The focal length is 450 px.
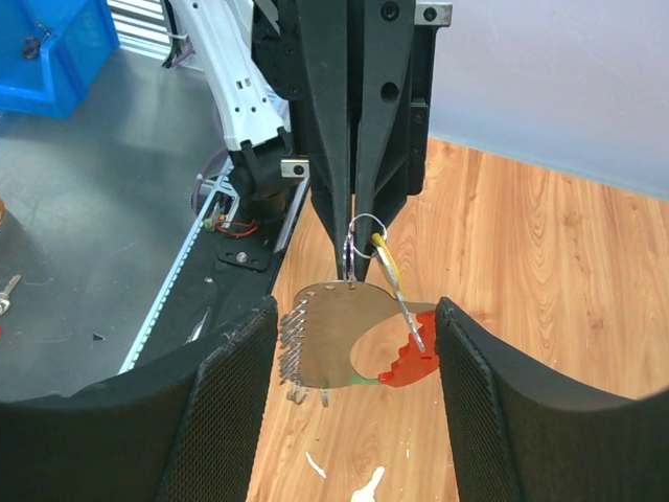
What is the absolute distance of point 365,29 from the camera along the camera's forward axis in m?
0.188

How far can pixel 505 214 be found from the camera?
2.336ft

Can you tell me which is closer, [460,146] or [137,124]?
[137,124]

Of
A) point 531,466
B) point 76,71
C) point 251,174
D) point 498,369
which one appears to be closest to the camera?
point 531,466

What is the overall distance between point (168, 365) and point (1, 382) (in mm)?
553

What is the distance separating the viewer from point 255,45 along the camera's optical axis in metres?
0.358

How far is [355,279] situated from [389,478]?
40.5 centimetres

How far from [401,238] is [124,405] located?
62.1cm

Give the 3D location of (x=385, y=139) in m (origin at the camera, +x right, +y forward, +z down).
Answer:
(0.022, 0.191, -0.048)

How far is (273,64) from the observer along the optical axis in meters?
0.350

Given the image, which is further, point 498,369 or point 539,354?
point 539,354

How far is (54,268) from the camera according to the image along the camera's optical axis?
0.593 metres

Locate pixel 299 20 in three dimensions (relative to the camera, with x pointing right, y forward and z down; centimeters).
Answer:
(-1.4, 19.0, -9.7)

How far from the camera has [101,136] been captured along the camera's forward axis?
711 mm

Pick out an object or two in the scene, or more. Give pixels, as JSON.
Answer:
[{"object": "yellow key", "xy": [385, 258]}]

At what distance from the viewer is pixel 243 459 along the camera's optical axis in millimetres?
110

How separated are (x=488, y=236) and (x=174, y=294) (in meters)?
0.461

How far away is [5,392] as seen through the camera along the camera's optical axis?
514mm
